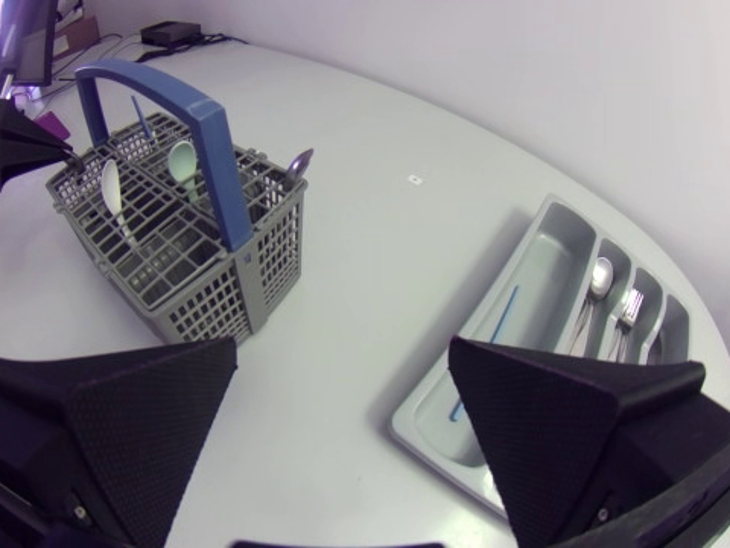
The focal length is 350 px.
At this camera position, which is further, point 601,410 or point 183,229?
point 183,229

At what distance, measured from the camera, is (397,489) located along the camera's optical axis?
9.16 inches

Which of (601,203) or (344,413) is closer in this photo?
(344,413)

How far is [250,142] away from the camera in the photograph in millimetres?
473

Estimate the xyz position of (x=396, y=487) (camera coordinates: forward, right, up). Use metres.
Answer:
(0.233, 0.026, -0.168)

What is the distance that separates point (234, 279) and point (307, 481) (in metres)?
0.162

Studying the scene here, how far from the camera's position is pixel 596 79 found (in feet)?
1.381

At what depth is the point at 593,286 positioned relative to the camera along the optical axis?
36.7 cm

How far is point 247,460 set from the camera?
230 millimetres

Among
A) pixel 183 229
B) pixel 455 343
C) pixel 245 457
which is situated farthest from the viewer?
pixel 245 457

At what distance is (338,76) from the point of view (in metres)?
0.663

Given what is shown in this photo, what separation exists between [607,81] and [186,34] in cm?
108.9

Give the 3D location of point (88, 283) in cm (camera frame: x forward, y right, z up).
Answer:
(29.0, -30.0, -1.5)

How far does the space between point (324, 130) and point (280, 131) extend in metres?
0.071

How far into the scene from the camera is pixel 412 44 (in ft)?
1.899

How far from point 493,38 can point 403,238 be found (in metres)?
0.431

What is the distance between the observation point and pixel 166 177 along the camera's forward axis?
233 millimetres

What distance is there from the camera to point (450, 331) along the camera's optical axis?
32.8cm

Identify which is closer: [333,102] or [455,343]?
[455,343]

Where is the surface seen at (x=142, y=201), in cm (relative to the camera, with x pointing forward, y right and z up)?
(21.8, -16.7, 5.3)

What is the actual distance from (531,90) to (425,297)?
45.7cm

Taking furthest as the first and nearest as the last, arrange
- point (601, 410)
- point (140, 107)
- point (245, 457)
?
point (140, 107), point (245, 457), point (601, 410)

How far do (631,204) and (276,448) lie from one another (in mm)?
697
